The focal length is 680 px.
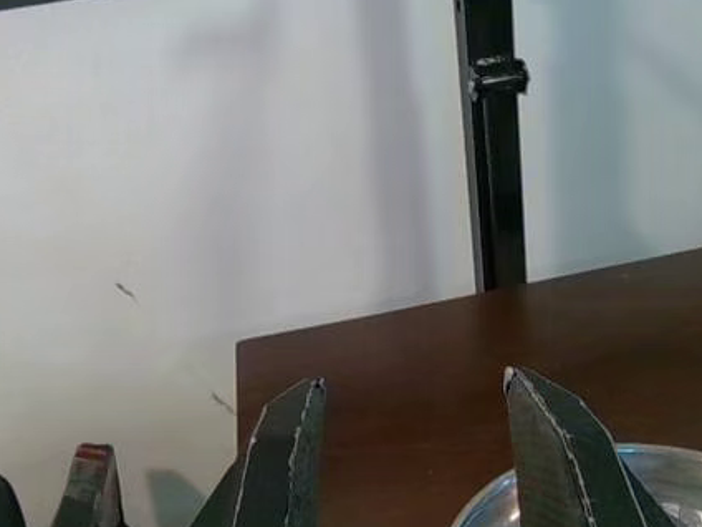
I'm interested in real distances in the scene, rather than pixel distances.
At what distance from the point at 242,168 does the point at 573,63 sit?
47.2 cm

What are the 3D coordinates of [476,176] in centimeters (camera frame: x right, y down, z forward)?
(14.3, -9.9, 77.6)

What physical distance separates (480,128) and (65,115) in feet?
1.677

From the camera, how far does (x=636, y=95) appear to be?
3.149 feet

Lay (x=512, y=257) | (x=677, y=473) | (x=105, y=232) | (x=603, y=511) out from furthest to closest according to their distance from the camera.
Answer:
1. (x=105, y=232)
2. (x=512, y=257)
3. (x=677, y=473)
4. (x=603, y=511)

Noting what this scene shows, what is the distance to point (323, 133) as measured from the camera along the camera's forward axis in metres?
0.906

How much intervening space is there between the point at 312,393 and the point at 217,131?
82.6cm

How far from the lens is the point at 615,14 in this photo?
921mm

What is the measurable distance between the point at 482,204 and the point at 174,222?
411mm

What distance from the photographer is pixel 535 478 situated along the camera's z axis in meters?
0.092

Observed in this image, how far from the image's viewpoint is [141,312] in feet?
3.107

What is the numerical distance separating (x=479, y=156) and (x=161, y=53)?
0.411 metres

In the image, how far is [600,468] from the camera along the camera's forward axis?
0.259 ft

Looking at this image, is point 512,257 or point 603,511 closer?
point 603,511

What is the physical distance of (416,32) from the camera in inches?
34.91

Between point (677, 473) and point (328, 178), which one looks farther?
point (328, 178)

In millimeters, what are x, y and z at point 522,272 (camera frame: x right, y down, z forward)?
(204, 11, 801)

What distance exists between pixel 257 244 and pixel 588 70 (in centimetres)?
51.6

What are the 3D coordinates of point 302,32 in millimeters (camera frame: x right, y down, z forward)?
(-62, -289, 866)

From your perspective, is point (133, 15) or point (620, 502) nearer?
point (620, 502)

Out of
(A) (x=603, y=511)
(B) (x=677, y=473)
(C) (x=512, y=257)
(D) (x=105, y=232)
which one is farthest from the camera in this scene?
(D) (x=105, y=232)

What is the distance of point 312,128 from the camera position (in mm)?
903

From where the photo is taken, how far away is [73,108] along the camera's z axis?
2.799ft
